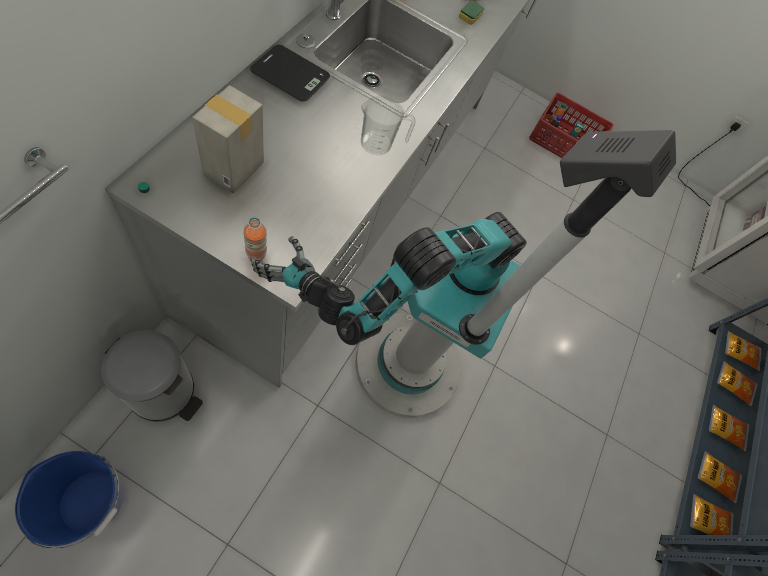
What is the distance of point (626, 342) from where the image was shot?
2570mm

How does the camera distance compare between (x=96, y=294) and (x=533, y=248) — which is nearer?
(x=96, y=294)

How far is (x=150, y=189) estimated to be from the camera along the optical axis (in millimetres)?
1384

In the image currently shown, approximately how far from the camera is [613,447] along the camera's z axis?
230.4 cm

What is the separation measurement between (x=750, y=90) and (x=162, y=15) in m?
2.90

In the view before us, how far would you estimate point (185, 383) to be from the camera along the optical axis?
1870 millimetres

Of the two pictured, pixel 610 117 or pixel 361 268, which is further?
pixel 610 117

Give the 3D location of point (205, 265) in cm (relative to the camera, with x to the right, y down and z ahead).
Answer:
(-50.8, -6.4, 142.1)

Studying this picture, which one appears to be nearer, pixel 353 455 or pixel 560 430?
pixel 353 455

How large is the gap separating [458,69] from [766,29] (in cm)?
173.7

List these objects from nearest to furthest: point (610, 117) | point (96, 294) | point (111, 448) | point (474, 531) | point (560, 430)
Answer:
point (96, 294) < point (111, 448) < point (474, 531) < point (560, 430) < point (610, 117)

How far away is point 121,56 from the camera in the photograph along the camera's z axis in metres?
1.16

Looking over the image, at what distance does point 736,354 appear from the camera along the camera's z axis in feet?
8.21

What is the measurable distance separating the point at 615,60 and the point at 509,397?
2.05 m

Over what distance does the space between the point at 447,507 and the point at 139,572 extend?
1158mm

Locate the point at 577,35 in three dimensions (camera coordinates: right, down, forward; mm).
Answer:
(1115, -1455, 2879)

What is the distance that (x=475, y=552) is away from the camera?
6.536 ft

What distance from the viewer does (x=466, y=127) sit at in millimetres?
3020

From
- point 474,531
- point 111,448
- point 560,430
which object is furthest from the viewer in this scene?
point 560,430

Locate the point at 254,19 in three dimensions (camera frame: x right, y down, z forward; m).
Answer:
(-0.401, -0.832, 1.548)

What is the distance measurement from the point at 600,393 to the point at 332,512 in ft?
4.52

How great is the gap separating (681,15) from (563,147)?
0.83 m

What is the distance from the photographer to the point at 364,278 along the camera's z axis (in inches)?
95.76
